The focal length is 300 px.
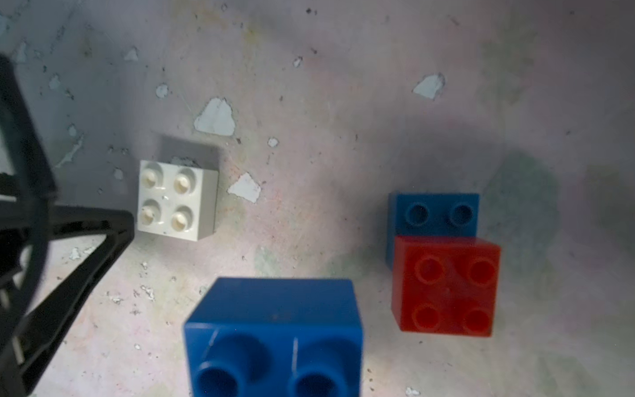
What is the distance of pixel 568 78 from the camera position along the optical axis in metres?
0.147

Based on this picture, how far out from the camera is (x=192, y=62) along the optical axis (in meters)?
0.155

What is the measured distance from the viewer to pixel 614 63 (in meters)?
0.146

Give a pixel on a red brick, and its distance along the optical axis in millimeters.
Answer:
[446,284], 113 millimeters

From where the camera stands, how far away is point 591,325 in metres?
0.149

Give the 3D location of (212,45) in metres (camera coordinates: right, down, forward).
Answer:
(-0.054, -0.071, 0.154)

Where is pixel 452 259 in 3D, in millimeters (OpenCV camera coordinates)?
(47, 21, 113)

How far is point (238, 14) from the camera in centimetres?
15.3

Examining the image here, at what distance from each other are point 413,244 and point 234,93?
0.356 feet

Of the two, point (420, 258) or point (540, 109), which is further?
point (540, 109)

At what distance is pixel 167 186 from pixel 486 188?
0.149 metres

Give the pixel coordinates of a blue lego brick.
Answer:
(274, 374)

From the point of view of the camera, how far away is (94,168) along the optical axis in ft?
0.520

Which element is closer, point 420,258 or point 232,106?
point 420,258

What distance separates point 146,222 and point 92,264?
0.097 ft

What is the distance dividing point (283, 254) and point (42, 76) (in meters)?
0.166

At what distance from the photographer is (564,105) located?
0.148 m

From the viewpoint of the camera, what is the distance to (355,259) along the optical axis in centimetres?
15.3
